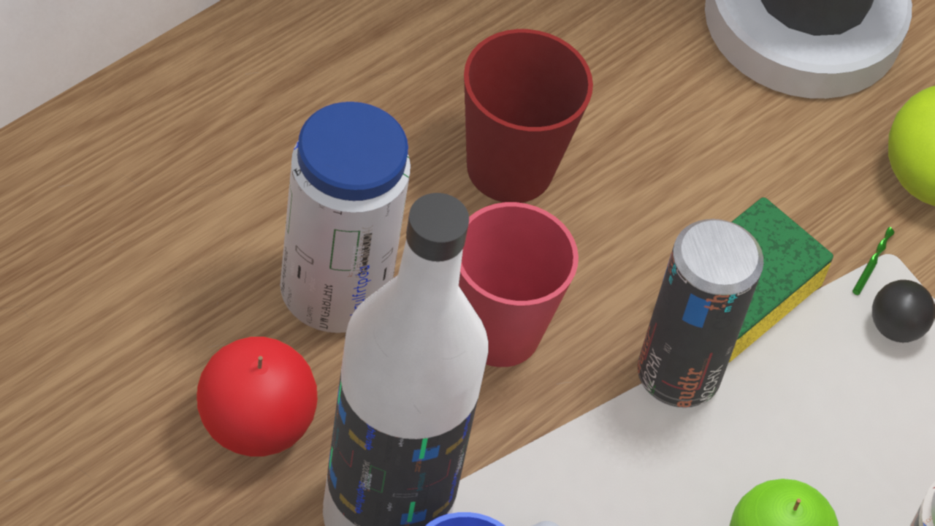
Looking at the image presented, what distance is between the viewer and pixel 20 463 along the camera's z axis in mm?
1505

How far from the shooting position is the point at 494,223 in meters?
1.552

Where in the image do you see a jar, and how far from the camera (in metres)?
[342, 212], 1.470 metres

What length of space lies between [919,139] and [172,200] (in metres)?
0.478

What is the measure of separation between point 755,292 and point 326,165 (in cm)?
30.0

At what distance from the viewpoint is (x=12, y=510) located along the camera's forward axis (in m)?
1.487

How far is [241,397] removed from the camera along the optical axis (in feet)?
4.846

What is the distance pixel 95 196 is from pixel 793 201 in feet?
1.484

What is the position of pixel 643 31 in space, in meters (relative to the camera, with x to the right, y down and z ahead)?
(0.120, -0.157, 1.747)

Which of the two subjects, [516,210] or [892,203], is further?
[892,203]

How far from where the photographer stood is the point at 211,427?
58.75 inches

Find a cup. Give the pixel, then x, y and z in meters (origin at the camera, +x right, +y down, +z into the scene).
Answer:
[516, 270], at (0.030, 0.005, 1.585)

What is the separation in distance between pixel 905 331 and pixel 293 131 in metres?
0.412

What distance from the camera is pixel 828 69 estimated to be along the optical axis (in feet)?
5.588

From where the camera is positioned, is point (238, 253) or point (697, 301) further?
point (238, 253)

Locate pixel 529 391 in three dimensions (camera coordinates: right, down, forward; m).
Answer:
(0.038, 0.079, 1.573)

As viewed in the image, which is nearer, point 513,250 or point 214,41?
point 513,250

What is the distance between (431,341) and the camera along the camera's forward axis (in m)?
1.320

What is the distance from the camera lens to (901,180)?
5.465 feet
